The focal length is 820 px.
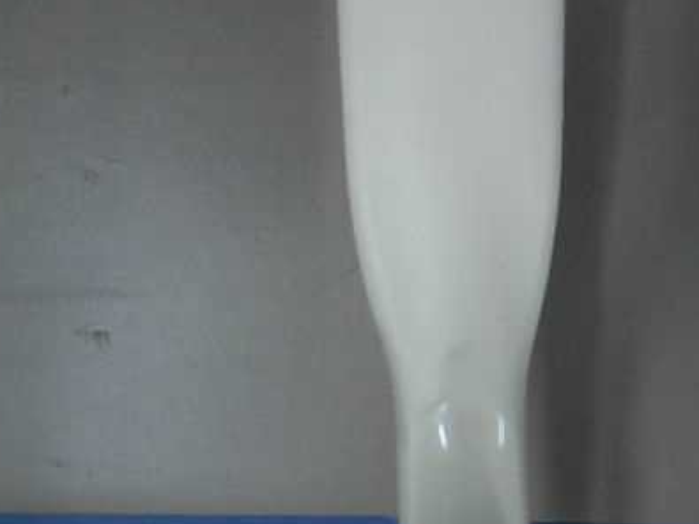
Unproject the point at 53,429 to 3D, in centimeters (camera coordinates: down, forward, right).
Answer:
(4.5, 22.4, -7.9)

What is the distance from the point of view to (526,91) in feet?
0.47

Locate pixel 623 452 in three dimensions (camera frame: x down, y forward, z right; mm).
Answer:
(52, 220, 75)

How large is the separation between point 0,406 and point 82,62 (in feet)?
0.30

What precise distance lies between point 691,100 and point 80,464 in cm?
18.8

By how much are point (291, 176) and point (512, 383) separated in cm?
9.5

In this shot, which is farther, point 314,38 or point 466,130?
point 314,38

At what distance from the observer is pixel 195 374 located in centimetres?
22.1

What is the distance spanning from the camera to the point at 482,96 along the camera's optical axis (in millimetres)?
142

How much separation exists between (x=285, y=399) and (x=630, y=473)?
0.10m

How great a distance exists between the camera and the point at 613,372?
0.713 feet

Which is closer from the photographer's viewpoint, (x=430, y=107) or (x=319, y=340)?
(x=430, y=107)

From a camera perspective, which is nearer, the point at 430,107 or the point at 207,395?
the point at 430,107

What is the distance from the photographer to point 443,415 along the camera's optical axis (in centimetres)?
14.1

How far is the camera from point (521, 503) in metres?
0.14

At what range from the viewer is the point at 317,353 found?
8.63 inches

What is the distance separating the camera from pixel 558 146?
0.15 m

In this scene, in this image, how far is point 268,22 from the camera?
211mm

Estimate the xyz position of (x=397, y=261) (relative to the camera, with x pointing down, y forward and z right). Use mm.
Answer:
(0, 141, 8)

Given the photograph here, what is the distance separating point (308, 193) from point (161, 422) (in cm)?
7.3

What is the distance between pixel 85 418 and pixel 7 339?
2.9 centimetres
